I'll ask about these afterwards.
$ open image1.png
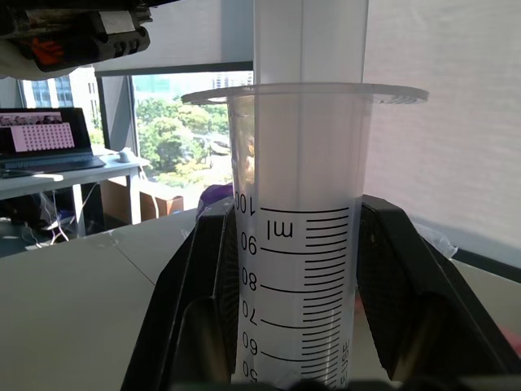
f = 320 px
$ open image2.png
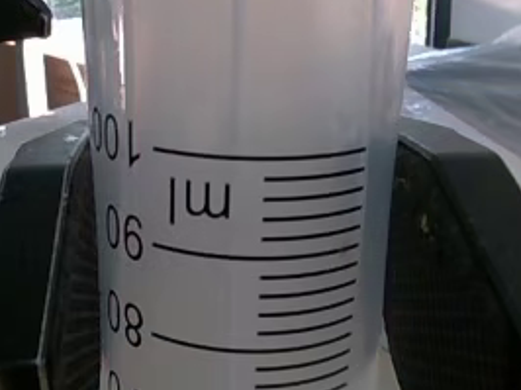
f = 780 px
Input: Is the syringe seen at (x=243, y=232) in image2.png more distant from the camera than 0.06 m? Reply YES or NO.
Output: YES
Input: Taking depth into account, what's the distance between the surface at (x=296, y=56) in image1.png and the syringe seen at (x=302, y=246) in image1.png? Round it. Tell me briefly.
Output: Approximately 0.04 m.
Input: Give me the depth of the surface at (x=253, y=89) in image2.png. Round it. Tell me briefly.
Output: I'd say 0.07 m.
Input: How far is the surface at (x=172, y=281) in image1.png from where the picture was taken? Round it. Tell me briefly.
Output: Maybe 0.06 m.
